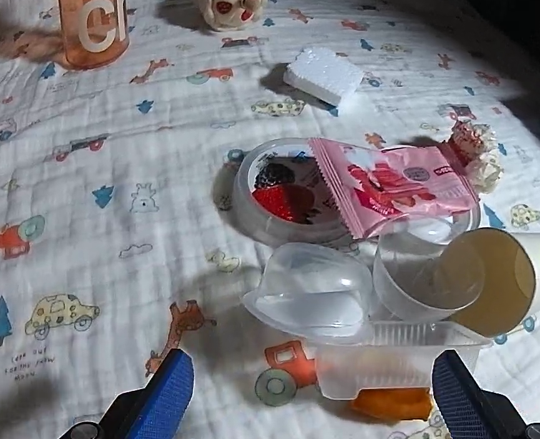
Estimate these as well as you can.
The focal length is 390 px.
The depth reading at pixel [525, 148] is 0.357 m.
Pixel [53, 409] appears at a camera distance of 0.163 m.
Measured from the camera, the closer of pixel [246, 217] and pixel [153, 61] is pixel [246, 217].
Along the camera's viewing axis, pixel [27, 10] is 0.422 m out.
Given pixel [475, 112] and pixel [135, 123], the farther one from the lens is pixel [475, 112].
